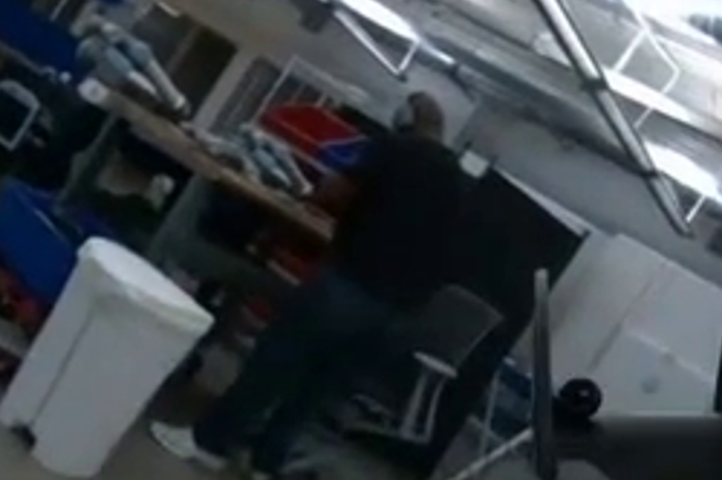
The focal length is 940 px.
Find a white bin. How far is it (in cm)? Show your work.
Position in the image: (128, 322)
Edges: (44, 325), (145, 402)
Apparent size = sqrt((145 - 44)^2 + (402 - 325)^2) = 127 px
Physical size ≈ 35.3 cm
Distance from the camera = focal length * physical size / apparent size = 940 * 35.3 / 127 = 261.3 cm
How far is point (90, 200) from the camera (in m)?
3.561
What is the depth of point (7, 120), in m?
3.580
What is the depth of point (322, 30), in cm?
558.5
